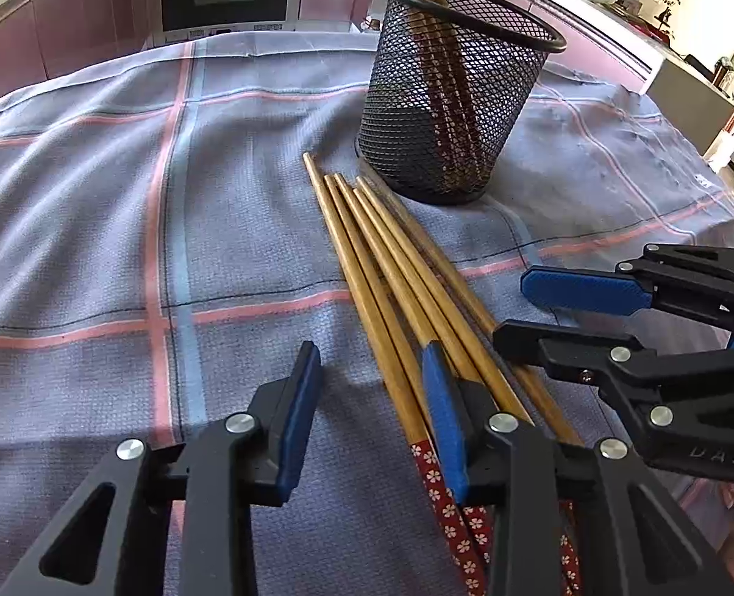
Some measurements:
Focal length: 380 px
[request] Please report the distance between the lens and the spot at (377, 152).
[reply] 17.6 cm
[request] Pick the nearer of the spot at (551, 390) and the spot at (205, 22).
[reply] The spot at (551, 390)
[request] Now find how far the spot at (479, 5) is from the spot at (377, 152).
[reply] 10.5 cm
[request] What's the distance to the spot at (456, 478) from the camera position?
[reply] 6.8 cm
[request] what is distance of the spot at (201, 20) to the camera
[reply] 154.8 cm
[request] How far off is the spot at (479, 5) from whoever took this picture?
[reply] 15.2 cm
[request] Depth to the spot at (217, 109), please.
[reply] 18.7 cm
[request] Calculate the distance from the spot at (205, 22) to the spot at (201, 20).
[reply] 2.9 cm
